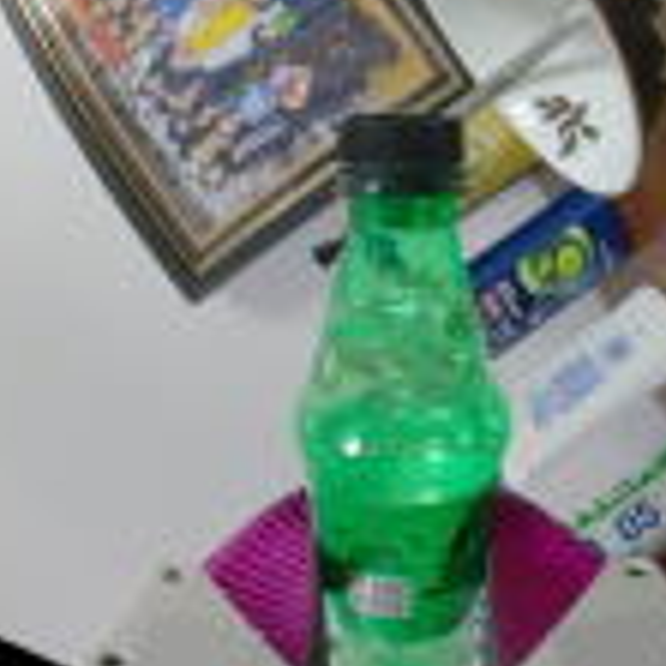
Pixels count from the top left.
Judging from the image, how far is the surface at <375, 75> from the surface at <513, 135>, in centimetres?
It's about 14 cm.
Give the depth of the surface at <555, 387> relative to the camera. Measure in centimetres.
37 cm, roughly.
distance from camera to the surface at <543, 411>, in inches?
Somewhere near 14 in.
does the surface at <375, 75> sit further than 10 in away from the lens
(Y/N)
Y.
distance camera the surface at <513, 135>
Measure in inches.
The depth is 13 in.
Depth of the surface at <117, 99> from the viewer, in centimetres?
The surface at <117, 99> sits about 46 cm away.
